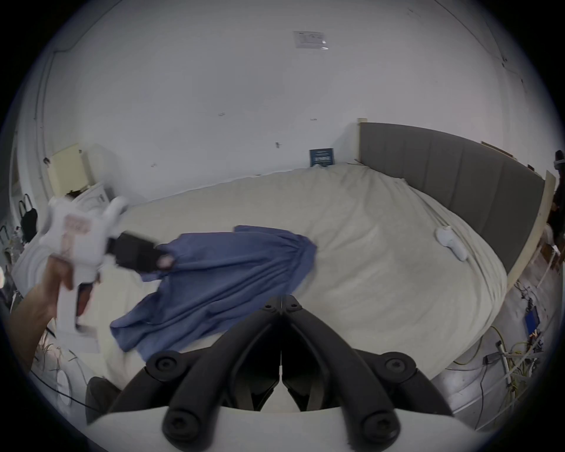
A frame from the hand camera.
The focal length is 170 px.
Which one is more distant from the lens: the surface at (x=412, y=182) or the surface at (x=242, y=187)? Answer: surface at (x=242, y=187)
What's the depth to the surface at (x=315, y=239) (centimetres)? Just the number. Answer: 46.4
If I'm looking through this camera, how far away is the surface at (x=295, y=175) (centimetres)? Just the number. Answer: 98.9
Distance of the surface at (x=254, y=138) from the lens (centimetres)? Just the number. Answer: 103.0
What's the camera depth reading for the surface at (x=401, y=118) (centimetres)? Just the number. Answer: 94.5
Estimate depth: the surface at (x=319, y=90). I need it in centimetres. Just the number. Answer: 86.8
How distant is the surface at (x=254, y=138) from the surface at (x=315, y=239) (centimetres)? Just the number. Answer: 89.5
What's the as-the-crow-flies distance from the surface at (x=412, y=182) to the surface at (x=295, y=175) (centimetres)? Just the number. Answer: 66.0
